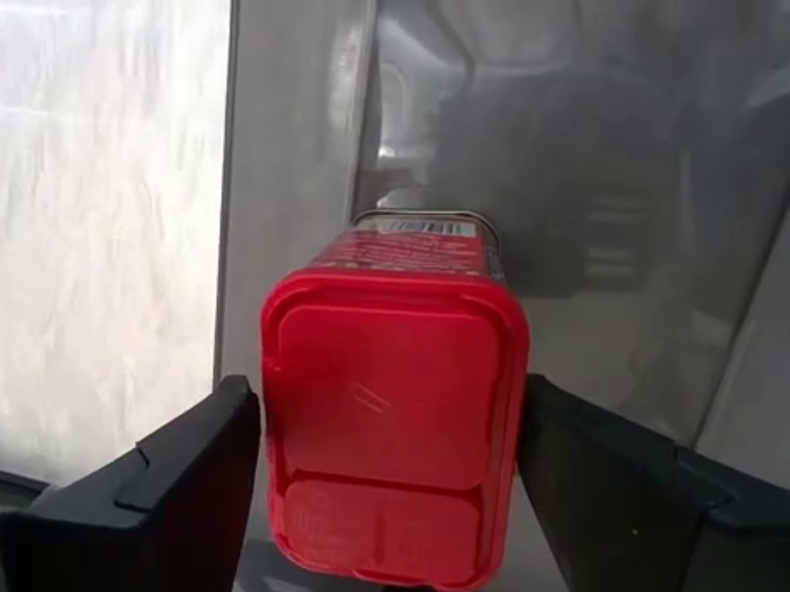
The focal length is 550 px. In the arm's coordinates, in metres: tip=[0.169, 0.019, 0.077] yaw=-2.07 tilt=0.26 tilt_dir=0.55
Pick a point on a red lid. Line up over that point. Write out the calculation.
Red lid: pixel (398, 345)
Spot straight below the gripper: (384, 406)
Gap right in the picture ≈ 0.003 m
Gap up in the picture ≈ 0.017 m
Picture right, in the arm's axes = (cos(yaw), sin(yaw)) = (cos(-2.07), sin(-2.07)) = (-0.479, -0.878)
Picture up, in the arm's axes = (-sin(yaw), cos(yaw)) = (0.878, -0.479)
Move = gap right × picture right + gap up × picture up = 0.003 × (-0.479, -0.878) + 0.017 × (0.878, -0.479) = (0.013, -0.011) m
Goal = tip + move = (0.169, 0.019) + (0.013, -0.011) = (0.182, 0.008) m
Distance to move = √(0.013² + (-0.011)²) = 0.017 m
Lined up before the move (within 0.02 m)? 0.017 < 0.02, so yes
